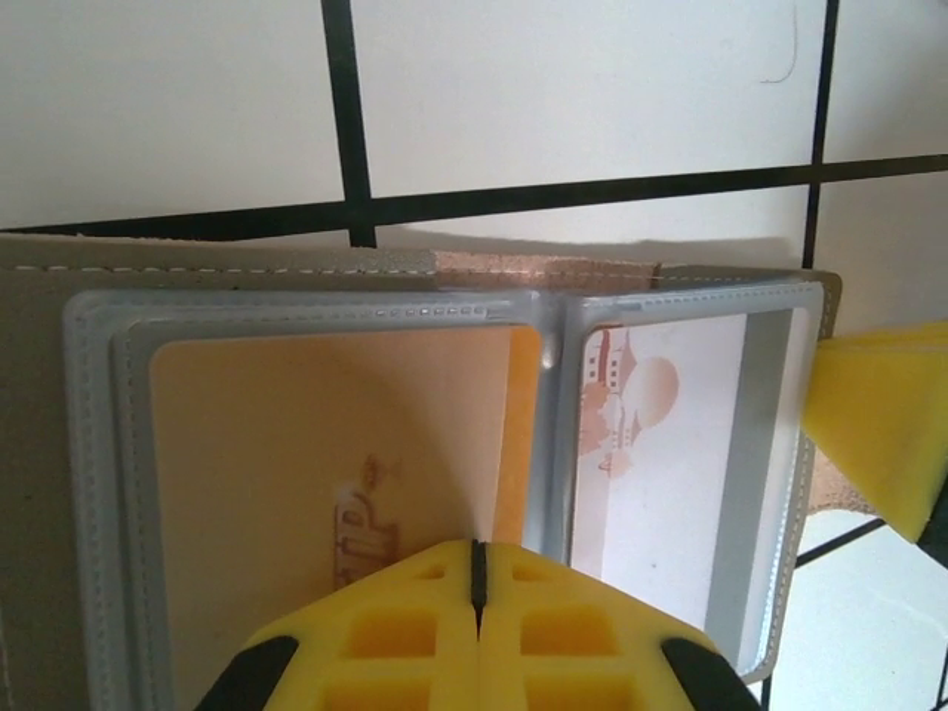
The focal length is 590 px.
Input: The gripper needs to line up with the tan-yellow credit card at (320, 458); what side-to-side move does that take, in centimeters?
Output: left 2.0 centimeters
